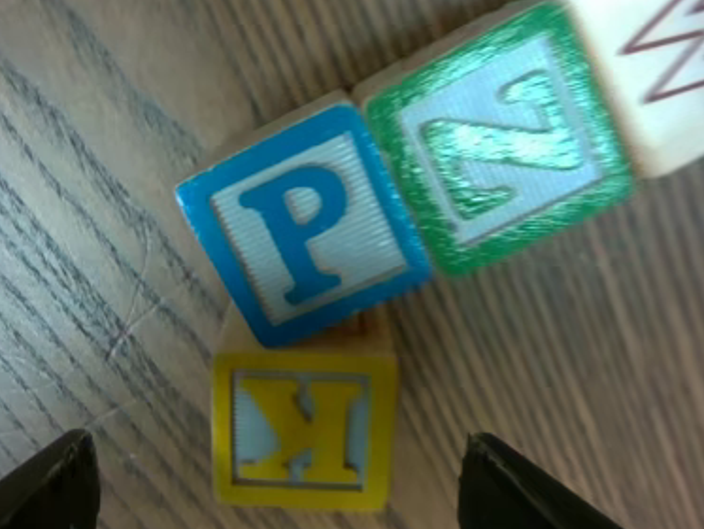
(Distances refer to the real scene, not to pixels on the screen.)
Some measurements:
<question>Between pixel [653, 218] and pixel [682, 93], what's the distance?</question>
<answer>4.2 centimetres</answer>
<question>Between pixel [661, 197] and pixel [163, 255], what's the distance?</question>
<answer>9.8 centimetres</answer>
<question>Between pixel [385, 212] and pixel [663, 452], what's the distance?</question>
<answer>9.3 centimetres</answer>
